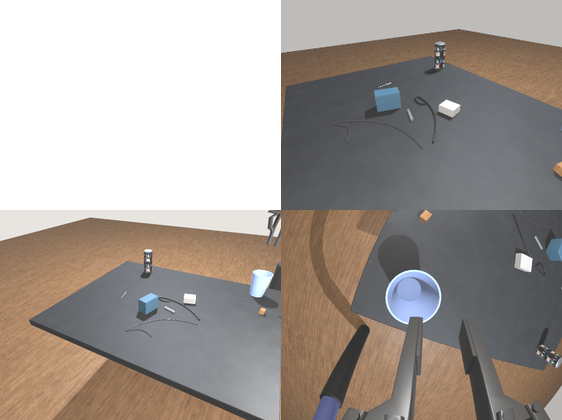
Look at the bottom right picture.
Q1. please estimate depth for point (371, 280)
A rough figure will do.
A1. 31 cm

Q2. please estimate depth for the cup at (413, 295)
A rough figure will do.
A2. 33 cm

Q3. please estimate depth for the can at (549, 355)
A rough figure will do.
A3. 41 cm

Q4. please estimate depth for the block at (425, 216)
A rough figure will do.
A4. 27 cm

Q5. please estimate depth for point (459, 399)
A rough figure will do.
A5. 142 cm

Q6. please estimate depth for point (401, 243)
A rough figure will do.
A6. 30 cm

